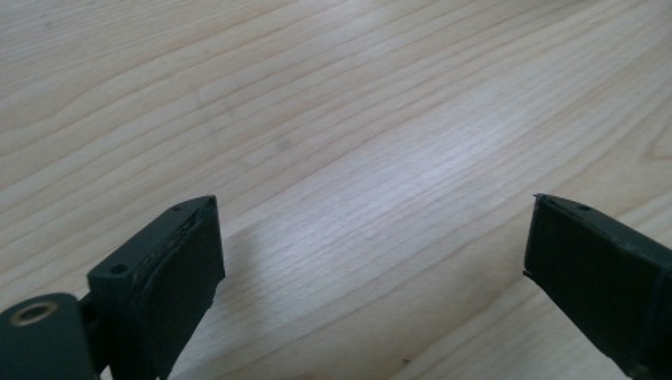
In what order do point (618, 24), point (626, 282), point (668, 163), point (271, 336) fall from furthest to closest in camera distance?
point (618, 24) > point (668, 163) > point (271, 336) > point (626, 282)

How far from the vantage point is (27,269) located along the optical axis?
10.9 cm

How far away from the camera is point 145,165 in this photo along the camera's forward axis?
12.2 cm

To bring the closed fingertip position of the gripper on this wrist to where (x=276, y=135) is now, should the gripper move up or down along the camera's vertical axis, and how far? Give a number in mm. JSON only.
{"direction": "up", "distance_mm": 28}

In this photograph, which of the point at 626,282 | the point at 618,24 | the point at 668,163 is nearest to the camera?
the point at 626,282

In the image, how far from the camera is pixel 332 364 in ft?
0.330

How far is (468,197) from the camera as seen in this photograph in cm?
11.9

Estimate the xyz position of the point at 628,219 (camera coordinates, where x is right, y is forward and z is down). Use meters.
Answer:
(0.100, 0.117, 0.010)

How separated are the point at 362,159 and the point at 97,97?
10.4 centimetres

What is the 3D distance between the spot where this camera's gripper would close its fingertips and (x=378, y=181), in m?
0.014

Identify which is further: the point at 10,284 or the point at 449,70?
the point at 449,70

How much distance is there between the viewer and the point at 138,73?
0.135 meters

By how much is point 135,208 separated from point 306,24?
99mm

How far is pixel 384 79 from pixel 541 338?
0.104 meters

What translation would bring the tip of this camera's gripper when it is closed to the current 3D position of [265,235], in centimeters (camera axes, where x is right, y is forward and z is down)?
(-3.3, 0.0, 0.7)

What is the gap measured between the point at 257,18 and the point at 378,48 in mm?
53

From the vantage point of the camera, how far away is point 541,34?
14.6 cm

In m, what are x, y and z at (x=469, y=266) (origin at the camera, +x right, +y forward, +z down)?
(0.043, 0.111, 0.025)

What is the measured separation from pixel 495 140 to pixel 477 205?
27 millimetres

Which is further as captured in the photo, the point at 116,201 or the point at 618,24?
the point at 618,24

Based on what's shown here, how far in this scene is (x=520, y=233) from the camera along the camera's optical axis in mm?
115

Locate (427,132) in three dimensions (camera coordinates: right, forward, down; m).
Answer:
(0.034, 0.128, -0.022)

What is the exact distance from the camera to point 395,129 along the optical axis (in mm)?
128

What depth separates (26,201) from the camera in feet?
0.382

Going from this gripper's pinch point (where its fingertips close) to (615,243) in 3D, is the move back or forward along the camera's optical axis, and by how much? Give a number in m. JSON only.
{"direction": "back", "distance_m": 0.049}

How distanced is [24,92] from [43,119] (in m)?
0.016

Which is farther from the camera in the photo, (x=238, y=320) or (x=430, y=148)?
(x=430, y=148)
